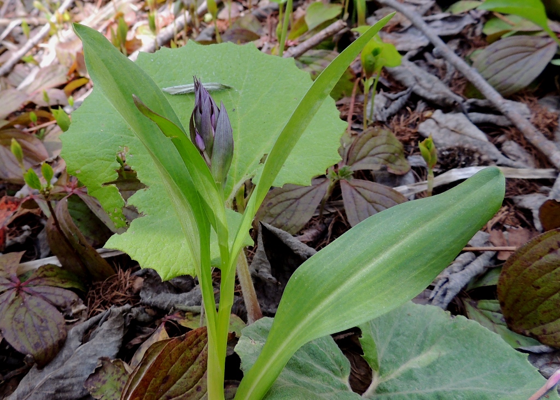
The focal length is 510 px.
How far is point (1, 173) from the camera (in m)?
0.29
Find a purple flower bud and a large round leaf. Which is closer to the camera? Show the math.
Purple flower bud: pixel (211, 133), depth ≈ 15.4 cm
Large round leaf: pixel (250, 129), depth ≈ 21.2 cm
Comparison: 15.4 < 21.2
Closer to the camera: purple flower bud
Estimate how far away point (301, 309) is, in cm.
15.3
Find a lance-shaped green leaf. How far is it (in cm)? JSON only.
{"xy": [373, 271], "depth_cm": 15.0}
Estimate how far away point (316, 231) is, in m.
0.25
